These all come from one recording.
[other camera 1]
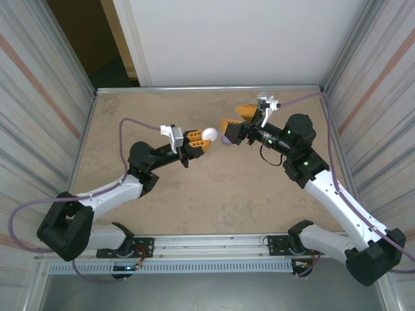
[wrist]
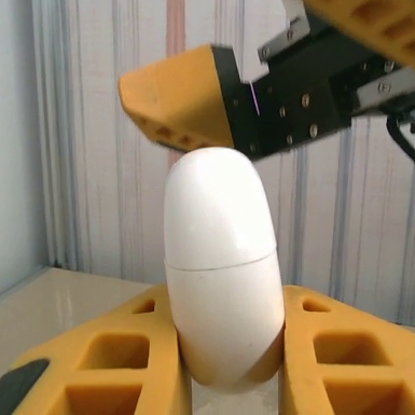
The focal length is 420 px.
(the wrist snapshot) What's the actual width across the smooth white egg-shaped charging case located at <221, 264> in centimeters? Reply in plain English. I'd put it at 1.9 cm.
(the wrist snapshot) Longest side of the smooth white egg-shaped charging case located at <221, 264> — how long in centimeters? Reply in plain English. It comes to about 4.2 cm.
